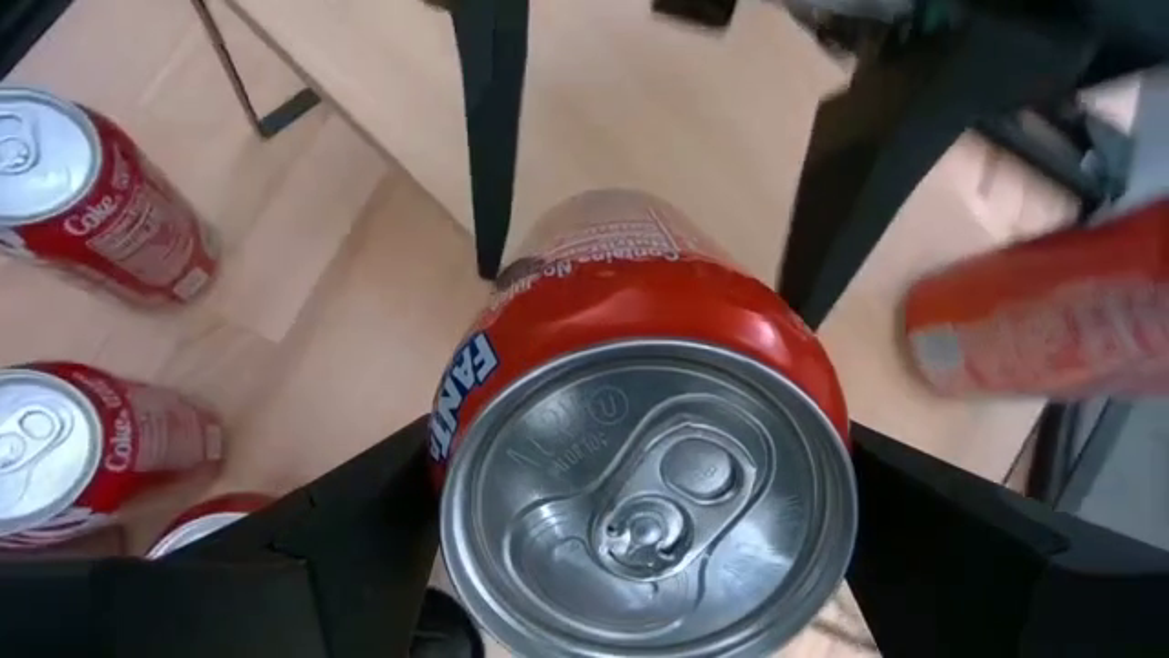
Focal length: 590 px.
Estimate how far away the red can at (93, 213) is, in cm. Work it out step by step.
Actual size ≈ 5.7 cm
Edge pixels: (71, 271), (125, 135)
Size in the image = √((125 − 71)² + (271 − 135)²) = 146 px
Depth = focal length × actual size / size in the image = 590 × 5.7 / 146 = 23.0 cm
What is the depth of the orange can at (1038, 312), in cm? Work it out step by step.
Actual size ≈ 6.1 cm
Edge pixels: (1035, 239), (1042, 394)
Size in the image = √((1042 − 1035)² + (394 − 239)²) = 155 px
Depth = focal length × actual size / size in the image = 590 × 6.1 / 155 = 23.2 cm
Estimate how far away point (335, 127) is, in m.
0.37
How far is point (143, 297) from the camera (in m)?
0.28
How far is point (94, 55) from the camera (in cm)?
34.2
